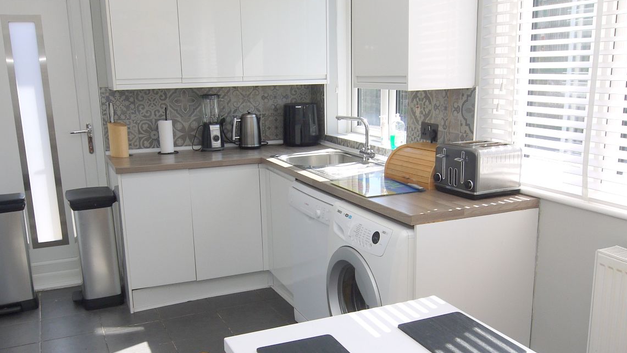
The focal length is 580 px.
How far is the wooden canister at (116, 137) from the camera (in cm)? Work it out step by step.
Endpoints: (117, 122), (119, 157)
True size ≈ 23.7 cm
Size in pixels = √((119 - 117)² + (157 - 122)²) = 35 px
Distance = focal length × true size / size in pixels = 580 × 23.7 / 35 = 392.7 cm
